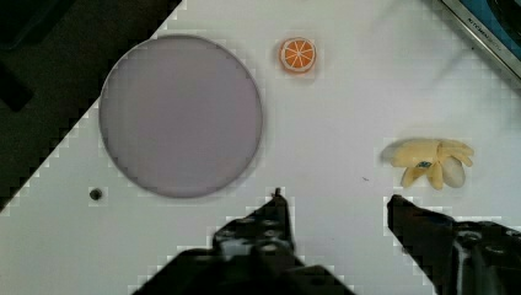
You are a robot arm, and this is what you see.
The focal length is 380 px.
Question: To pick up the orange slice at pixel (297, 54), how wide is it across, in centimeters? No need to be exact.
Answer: 5

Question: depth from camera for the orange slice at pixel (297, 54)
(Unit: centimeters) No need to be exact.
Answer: 54

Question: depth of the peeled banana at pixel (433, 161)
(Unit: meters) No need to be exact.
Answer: 0.54

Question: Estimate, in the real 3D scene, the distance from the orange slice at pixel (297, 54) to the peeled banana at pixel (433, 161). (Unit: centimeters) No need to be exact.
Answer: 24

